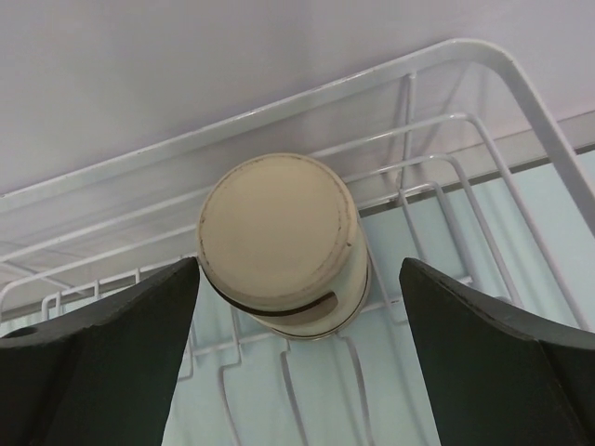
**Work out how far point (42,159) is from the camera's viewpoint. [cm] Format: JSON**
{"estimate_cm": 15.4}

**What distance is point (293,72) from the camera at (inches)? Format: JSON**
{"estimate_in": 5.8}

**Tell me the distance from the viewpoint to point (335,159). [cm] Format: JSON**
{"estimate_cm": 21.2}

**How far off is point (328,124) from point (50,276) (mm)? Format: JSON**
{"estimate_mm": 205}

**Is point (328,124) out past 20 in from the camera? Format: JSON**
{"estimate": false}

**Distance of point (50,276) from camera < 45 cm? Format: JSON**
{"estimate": true}

